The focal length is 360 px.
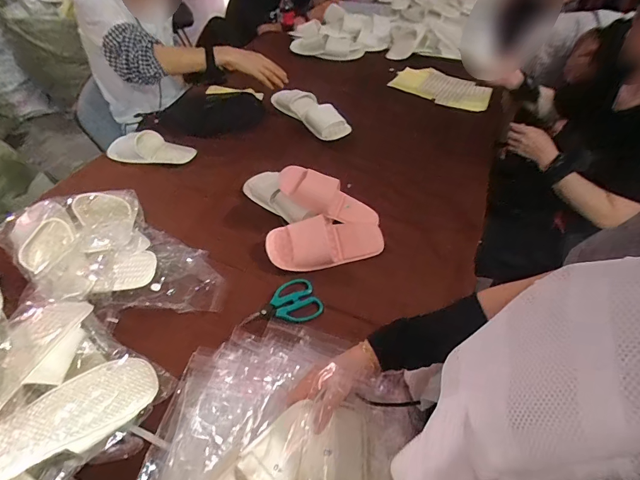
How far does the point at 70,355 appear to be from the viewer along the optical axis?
515 mm

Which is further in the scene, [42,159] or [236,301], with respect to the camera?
[42,159]

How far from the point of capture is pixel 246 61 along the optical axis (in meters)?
0.99

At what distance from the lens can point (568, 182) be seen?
969 millimetres

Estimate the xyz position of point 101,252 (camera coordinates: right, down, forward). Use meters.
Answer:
(-0.376, 0.021, 0.623)

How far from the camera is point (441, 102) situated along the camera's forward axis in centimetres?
119.2

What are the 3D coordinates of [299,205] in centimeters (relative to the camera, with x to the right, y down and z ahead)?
(-4.3, -7.2, 74.5)

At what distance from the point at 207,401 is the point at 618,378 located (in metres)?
0.45

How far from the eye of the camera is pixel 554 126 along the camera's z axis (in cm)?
135.7

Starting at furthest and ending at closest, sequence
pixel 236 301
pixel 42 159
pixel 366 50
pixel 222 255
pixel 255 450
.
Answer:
1. pixel 42 159
2. pixel 366 50
3. pixel 222 255
4. pixel 236 301
5. pixel 255 450

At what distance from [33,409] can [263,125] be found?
807mm

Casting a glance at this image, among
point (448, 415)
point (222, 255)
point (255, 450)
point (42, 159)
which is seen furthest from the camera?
point (42, 159)

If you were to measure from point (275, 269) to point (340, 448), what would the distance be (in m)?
0.35

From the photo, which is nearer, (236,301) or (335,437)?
(335,437)

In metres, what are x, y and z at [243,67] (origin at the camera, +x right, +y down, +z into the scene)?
(-0.211, -0.479, 1.002)

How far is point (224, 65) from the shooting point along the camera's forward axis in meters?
1.00

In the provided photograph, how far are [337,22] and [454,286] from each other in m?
1.28

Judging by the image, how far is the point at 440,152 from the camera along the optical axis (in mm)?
1172

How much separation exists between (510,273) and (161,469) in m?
1.06

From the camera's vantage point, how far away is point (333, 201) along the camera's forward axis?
77.1 cm

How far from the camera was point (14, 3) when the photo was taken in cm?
204.4

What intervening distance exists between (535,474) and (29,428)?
21.50 inches
